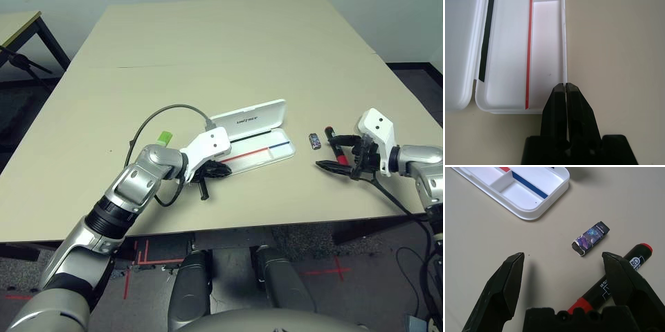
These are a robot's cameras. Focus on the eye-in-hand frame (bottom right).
the small block at pixel x=590, y=239 measured width: 16 mm
depth at the small block at pixel x=590, y=239: 142 mm
max dimension of the small block at pixel x=590, y=239: 45 mm
